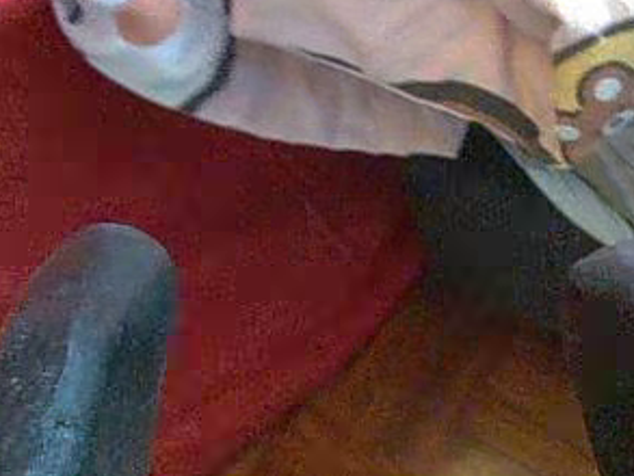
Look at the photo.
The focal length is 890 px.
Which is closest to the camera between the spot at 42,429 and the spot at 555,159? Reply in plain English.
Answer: Should be the spot at 42,429.
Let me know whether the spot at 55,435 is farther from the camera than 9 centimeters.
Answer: No.
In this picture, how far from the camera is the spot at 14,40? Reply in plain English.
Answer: Approximately 38.2 centimeters.
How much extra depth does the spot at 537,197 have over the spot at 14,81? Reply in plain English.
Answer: The gap is 10.1 centimeters.
